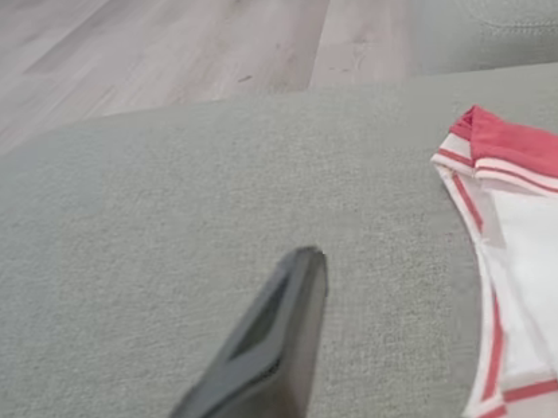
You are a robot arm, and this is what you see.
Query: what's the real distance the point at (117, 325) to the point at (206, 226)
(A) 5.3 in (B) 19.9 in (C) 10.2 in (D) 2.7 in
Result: (D) 2.7 in
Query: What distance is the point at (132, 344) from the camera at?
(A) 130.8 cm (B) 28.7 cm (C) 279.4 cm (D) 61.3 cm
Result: (B) 28.7 cm
